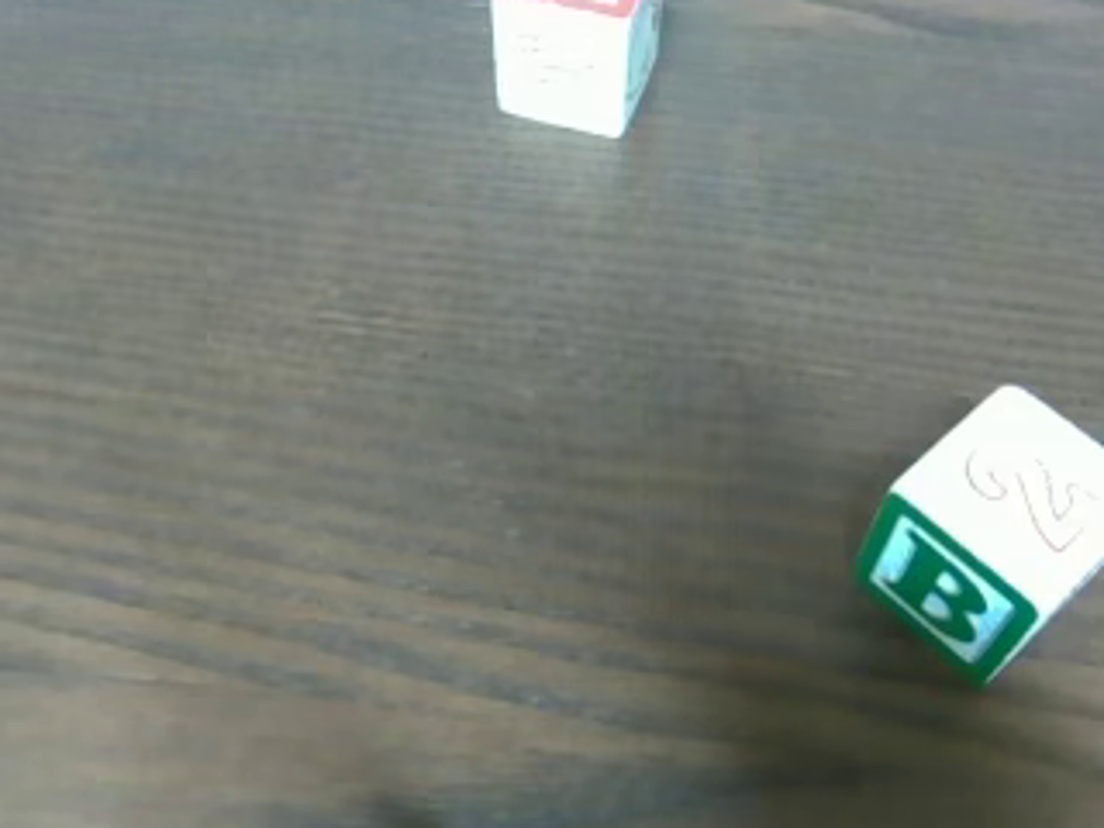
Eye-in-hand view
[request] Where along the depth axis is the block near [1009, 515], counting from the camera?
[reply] 17.1 centimetres.
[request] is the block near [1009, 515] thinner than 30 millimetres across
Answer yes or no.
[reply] no
